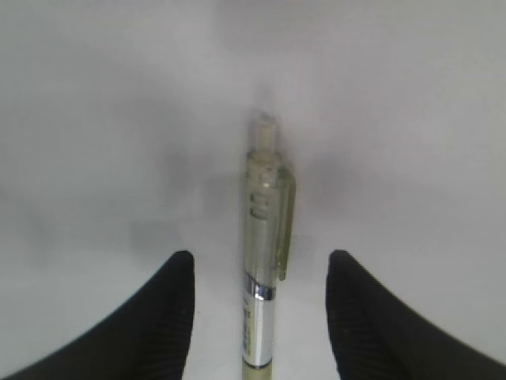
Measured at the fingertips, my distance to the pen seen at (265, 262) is 0.9 centimeters.
